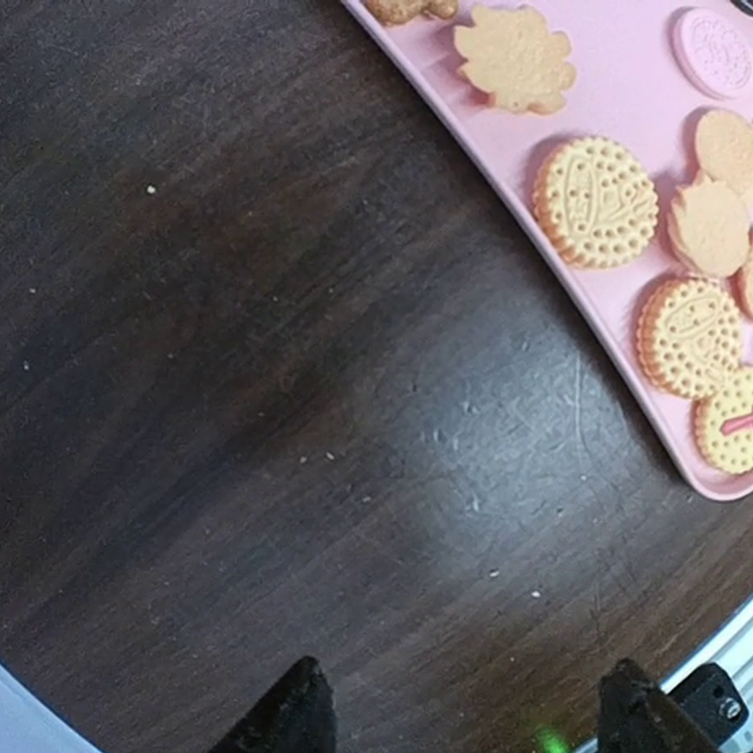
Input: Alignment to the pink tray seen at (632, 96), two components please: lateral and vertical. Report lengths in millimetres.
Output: 64 to the right; 121 up
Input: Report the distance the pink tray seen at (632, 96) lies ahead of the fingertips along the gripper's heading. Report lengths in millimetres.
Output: 155
